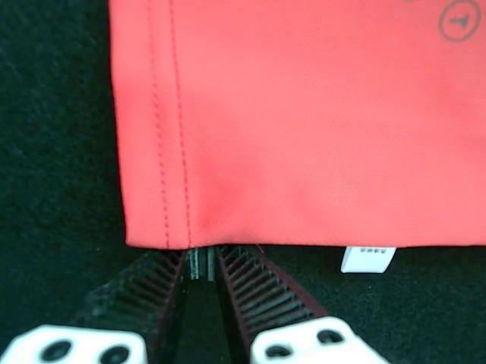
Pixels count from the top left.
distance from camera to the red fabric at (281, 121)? 10.4 cm
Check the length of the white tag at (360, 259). 1.6 cm
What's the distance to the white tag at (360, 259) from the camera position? 11.4 cm
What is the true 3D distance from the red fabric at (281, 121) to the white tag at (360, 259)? 5.3 cm
